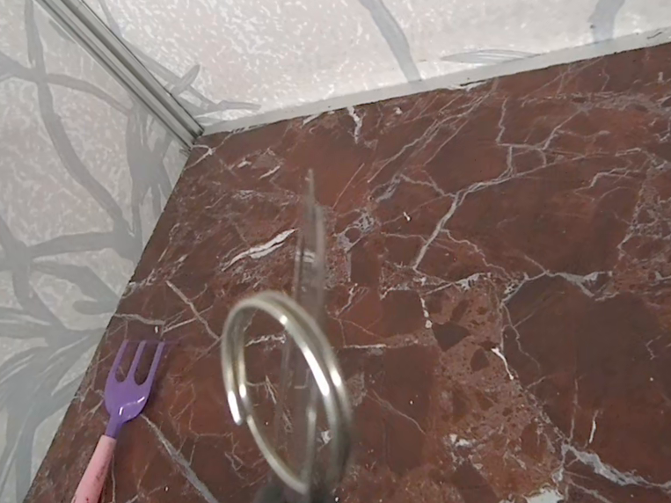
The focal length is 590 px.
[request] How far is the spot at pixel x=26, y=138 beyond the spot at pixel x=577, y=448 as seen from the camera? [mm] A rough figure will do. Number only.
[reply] 311
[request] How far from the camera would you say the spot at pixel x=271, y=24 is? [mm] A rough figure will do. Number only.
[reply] 697
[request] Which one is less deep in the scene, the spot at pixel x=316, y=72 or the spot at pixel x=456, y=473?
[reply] spot at pixel x=456, y=473
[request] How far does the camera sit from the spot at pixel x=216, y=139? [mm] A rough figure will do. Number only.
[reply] 845
